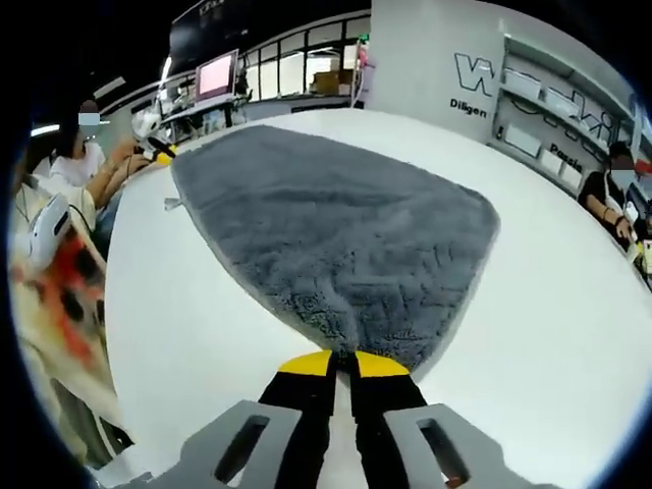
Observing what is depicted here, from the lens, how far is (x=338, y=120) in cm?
66.6

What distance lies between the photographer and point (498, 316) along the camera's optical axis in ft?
0.440

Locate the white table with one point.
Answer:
[571,295]

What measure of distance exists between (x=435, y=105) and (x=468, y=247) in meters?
2.612

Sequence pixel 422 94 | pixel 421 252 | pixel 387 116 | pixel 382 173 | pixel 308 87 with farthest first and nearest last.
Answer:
1. pixel 308 87
2. pixel 422 94
3. pixel 387 116
4. pixel 382 173
5. pixel 421 252

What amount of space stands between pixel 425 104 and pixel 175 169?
103.38 inches

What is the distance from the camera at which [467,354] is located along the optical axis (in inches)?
4.54

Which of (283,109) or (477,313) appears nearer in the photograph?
(477,313)

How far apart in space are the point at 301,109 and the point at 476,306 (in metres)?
2.524

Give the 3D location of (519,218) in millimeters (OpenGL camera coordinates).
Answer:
(287, 56, -249)

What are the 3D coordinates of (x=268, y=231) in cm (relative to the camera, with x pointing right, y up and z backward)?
(-6.5, 2.0, -19.4)

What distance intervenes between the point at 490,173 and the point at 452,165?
0.376 feet

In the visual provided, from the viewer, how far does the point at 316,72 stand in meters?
2.523

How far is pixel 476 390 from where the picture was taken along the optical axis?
95 mm

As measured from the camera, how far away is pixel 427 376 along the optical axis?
0.108m

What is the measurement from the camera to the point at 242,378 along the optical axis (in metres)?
0.104

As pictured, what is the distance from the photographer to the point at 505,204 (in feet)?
0.908

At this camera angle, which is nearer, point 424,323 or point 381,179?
point 424,323
